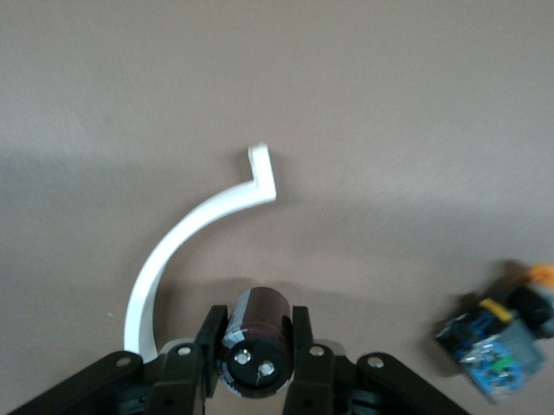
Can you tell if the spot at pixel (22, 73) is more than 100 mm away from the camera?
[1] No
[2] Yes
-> [2] Yes
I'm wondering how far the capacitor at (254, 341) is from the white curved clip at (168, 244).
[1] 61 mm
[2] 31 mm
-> [1] 61 mm
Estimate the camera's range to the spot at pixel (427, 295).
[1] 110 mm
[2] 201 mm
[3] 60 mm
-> [2] 201 mm
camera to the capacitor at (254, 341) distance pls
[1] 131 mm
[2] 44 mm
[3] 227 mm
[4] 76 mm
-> [1] 131 mm
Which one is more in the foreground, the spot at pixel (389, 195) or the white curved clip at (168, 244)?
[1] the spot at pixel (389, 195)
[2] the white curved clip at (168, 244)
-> [2] the white curved clip at (168, 244)
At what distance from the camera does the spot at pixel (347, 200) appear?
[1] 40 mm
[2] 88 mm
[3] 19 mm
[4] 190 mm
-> [4] 190 mm
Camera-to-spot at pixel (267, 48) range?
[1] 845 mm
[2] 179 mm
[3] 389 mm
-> [2] 179 mm
